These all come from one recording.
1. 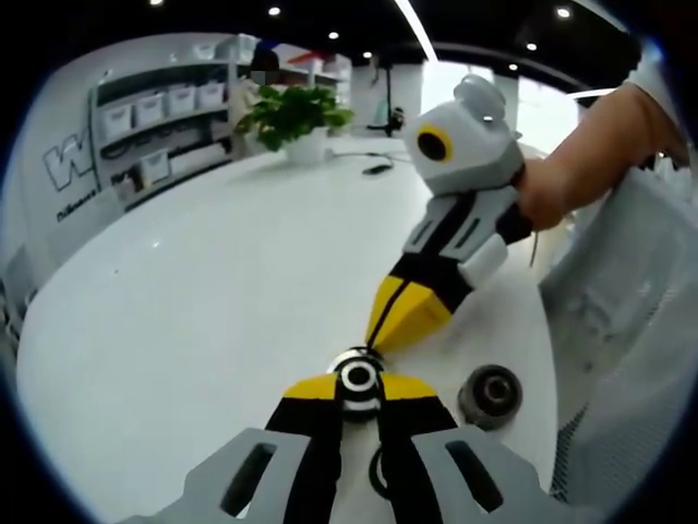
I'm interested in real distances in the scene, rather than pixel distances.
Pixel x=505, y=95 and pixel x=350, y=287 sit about 5490 millimeters from each other.
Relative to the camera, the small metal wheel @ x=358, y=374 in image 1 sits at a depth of 123 millimeters.
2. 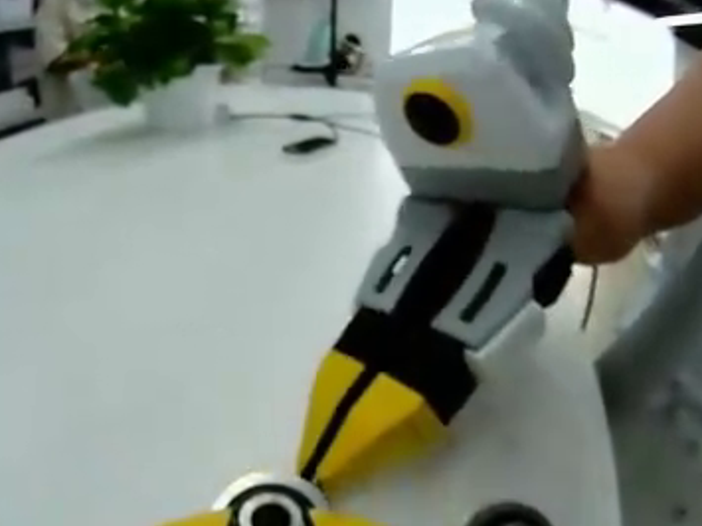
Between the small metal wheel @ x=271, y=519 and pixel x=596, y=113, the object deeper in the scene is pixel x=596, y=113.
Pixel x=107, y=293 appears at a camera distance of 237 millimeters.
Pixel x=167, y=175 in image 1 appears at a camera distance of 1504 millimeters.
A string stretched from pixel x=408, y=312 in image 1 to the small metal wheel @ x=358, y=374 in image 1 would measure 46 millimeters.
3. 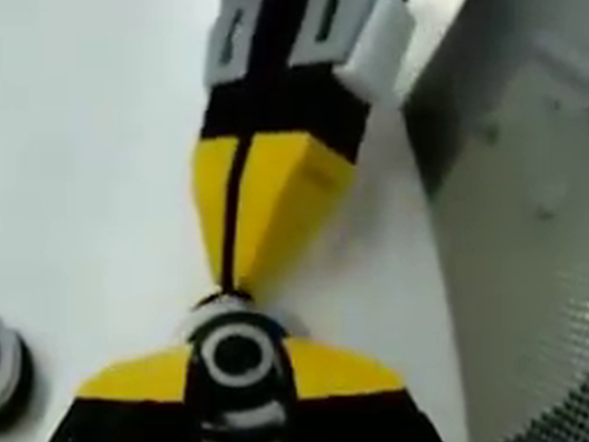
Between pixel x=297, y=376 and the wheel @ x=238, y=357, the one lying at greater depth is the wheel @ x=238, y=357.
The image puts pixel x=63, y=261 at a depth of 171 millimeters.
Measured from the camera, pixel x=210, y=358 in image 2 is 200 millimeters away.
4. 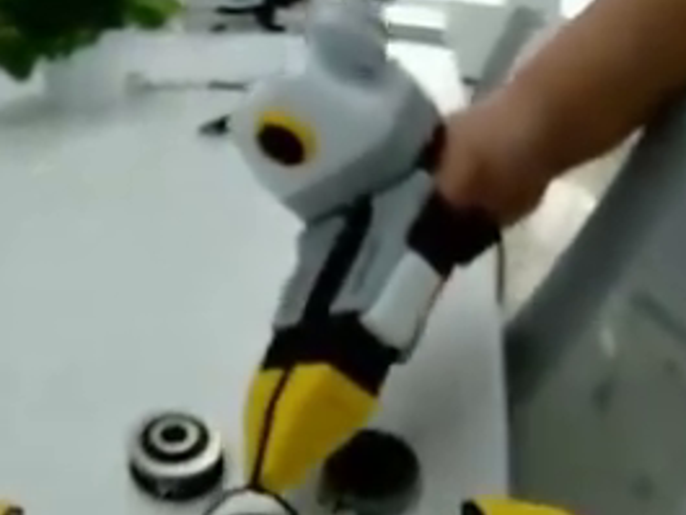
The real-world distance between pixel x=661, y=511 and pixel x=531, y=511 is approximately 175 millimeters.
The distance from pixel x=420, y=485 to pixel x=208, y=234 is 274 millimeters.
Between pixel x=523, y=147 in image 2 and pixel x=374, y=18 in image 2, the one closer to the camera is pixel x=523, y=147 in image 2.
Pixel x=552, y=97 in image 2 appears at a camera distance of 134 millimeters.
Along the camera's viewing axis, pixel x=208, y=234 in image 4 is 434 millimeters out.
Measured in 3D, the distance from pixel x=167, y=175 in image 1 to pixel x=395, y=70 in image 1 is 4415 millimeters.
